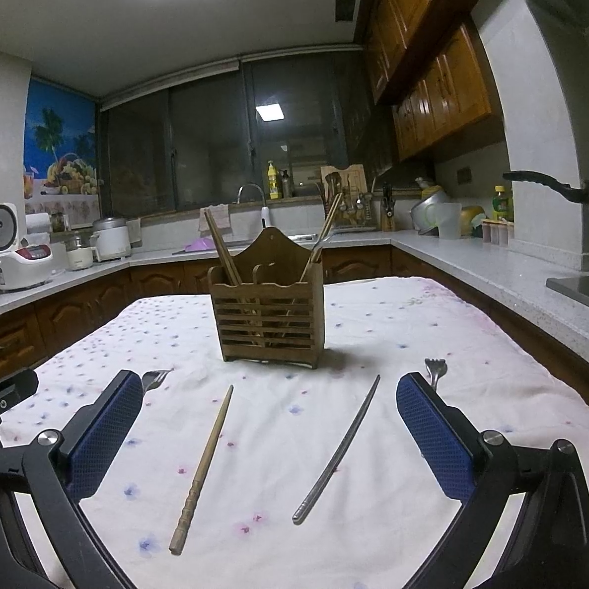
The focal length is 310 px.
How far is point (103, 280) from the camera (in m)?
1.418
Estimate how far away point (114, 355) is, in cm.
47.1
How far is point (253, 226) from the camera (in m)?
2.011
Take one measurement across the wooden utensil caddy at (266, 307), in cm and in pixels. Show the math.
Physical size ~ 18.8 cm
Endpoints: (264, 230), (268, 360)
Size in the image = sqrt((268 - 264)**2 + (360 - 230)**2) = 130 px
